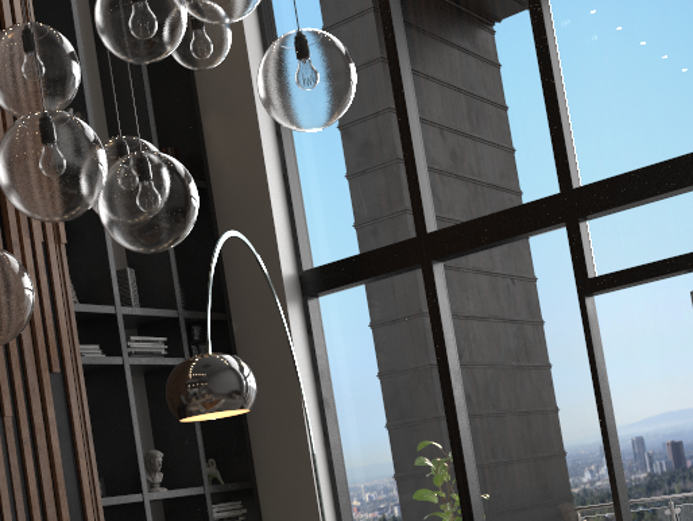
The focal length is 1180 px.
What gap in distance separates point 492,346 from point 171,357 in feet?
5.98

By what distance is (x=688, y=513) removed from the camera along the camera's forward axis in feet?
34.1

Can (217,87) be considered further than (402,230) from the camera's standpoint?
Yes

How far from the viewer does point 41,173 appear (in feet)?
8.12

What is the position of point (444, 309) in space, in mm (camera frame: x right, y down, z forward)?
(538, 279, 6617)

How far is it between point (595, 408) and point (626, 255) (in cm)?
78

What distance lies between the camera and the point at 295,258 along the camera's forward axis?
7.14 metres

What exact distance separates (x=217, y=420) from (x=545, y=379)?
203cm

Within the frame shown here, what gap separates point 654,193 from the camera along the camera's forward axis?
19.6ft

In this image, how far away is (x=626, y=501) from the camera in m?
5.99

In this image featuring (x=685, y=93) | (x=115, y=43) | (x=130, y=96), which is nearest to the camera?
(x=115, y=43)

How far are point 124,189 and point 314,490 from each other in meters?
4.30

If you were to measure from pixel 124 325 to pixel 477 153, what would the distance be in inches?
86.4

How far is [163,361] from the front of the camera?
6557 millimetres

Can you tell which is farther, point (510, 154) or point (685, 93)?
point (510, 154)

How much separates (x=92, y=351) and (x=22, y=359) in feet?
2.23

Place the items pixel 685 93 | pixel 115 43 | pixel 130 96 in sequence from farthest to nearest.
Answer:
pixel 130 96 → pixel 685 93 → pixel 115 43

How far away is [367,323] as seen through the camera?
695 centimetres

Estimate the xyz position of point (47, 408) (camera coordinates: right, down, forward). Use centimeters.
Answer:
(-142, 70, 551)

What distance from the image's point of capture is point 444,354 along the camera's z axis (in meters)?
6.53

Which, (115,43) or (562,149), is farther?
(562,149)

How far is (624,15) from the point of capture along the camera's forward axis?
20.6 feet

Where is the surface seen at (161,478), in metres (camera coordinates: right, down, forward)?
(-1.04, 1.21, 6.48)
